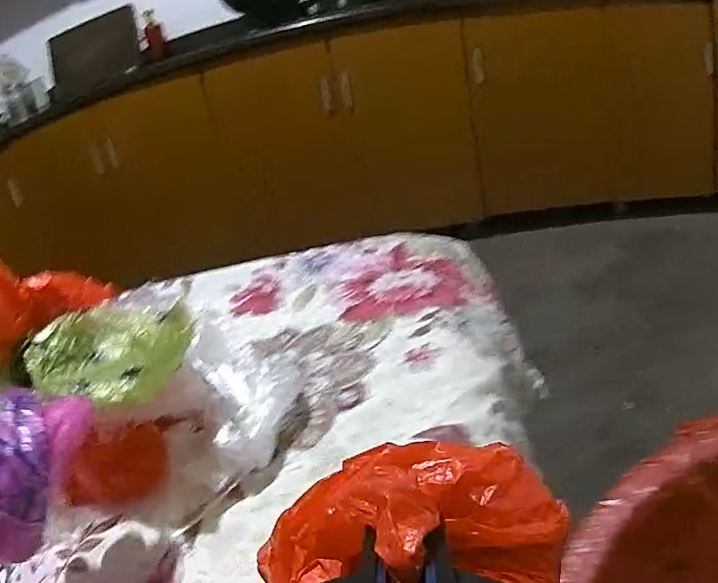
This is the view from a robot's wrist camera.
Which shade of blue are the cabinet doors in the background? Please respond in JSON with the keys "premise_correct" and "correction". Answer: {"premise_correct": false, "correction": "The cabinet doors are not blue; they are orange-brown."}
Estimate the distance that separates the orange plastic bag at (445, 510) and point (370, 69). Use feet. Return JSON. Answer: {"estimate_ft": 5.3}
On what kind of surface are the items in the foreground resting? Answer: They are resting on a surface covered with a white, floral-patterned material.
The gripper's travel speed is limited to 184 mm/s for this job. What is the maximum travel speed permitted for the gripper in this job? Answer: 184 mm/s
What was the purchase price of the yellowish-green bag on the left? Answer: The price of the yellowish-green bag cannot be determined from the photo.
